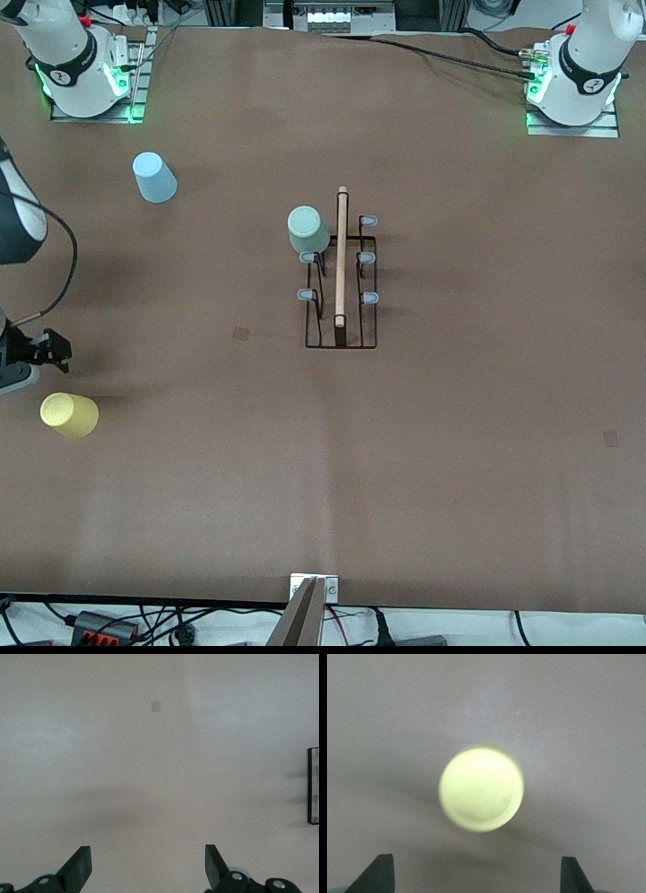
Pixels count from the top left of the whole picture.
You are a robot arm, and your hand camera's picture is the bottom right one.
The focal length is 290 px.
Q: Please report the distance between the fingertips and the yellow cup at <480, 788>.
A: 4.8 cm
